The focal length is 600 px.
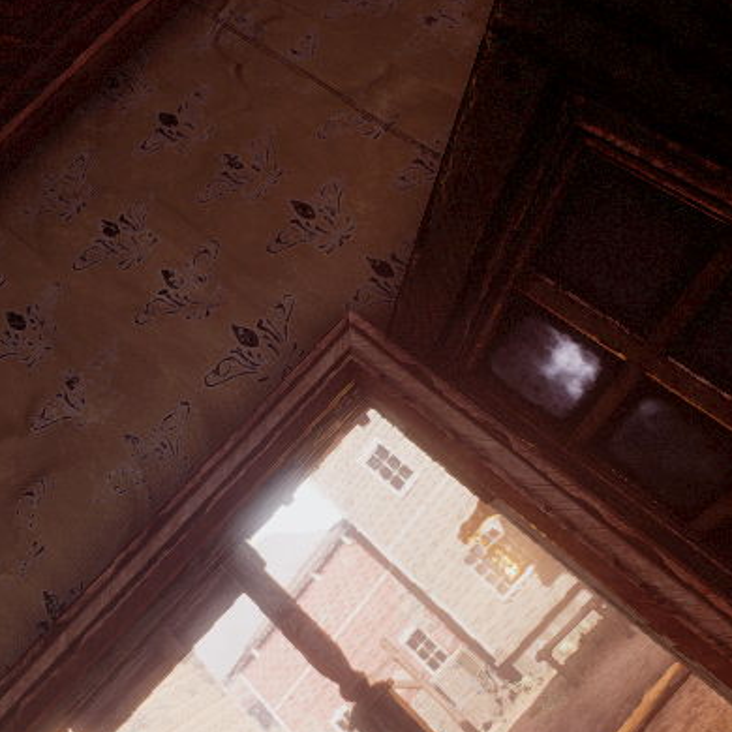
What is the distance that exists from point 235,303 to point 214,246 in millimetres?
224

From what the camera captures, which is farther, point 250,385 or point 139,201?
point 139,201

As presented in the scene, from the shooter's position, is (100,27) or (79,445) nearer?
(79,445)

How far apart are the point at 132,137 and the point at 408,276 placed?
50.7 inches

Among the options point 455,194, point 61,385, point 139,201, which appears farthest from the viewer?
point 139,201

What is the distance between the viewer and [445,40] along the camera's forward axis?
2.12m

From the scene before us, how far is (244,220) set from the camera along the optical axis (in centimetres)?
196

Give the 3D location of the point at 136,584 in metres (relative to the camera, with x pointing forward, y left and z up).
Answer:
(1.44, 0.58, -0.56)

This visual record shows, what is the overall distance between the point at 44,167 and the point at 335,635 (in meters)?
20.6

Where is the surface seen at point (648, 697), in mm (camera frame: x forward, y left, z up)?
(5289, -2518, -2985)

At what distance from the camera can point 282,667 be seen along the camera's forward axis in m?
20.6

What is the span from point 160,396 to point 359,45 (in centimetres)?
137

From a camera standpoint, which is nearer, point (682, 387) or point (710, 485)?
point (682, 387)

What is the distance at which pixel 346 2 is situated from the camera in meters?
2.25

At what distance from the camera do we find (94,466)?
5.56 ft

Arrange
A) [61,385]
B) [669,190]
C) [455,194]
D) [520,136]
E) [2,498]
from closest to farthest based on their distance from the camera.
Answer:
1. [669,190]
2. [520,136]
3. [455,194]
4. [2,498]
5. [61,385]

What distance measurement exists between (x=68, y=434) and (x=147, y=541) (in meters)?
0.50

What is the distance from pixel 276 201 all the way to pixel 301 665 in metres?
21.7

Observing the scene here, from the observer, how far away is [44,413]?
179cm

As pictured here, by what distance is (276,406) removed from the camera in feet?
5.16

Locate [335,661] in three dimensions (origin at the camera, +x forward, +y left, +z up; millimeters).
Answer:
(3804, 210, -1971)

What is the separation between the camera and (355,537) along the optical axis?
66.5ft

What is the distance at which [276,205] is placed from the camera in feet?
6.43
